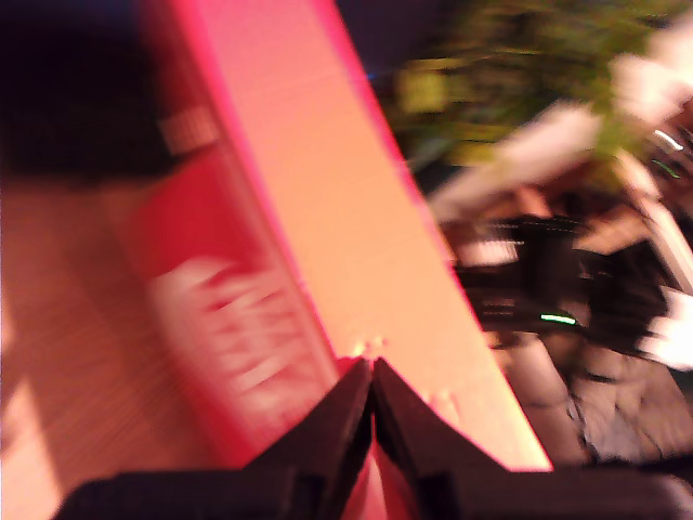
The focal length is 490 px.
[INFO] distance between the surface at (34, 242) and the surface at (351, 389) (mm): 321
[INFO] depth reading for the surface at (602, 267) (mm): 459
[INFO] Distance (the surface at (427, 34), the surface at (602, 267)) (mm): 337
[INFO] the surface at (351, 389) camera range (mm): 111
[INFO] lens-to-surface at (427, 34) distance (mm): 583
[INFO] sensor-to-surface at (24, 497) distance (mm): 278
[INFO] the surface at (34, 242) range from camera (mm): 339
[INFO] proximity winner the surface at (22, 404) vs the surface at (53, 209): surface at (22, 404)
